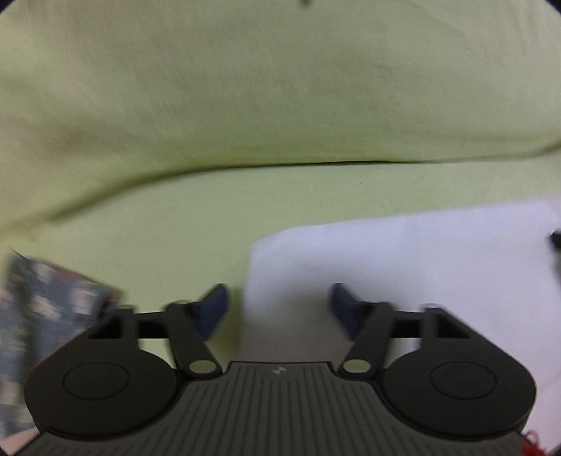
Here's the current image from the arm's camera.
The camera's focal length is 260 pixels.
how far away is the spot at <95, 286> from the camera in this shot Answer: It's 0.200 meters away.
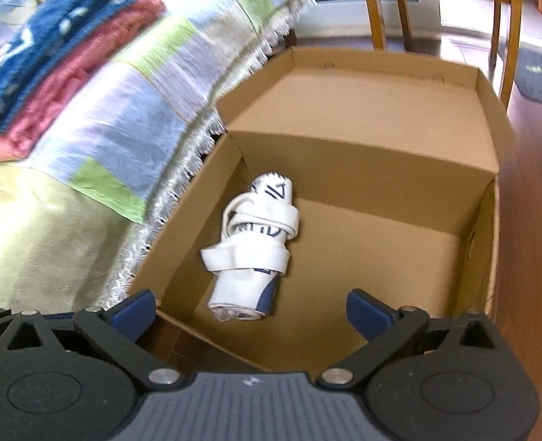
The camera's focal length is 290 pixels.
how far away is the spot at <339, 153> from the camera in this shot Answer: It's 0.315 meters away.
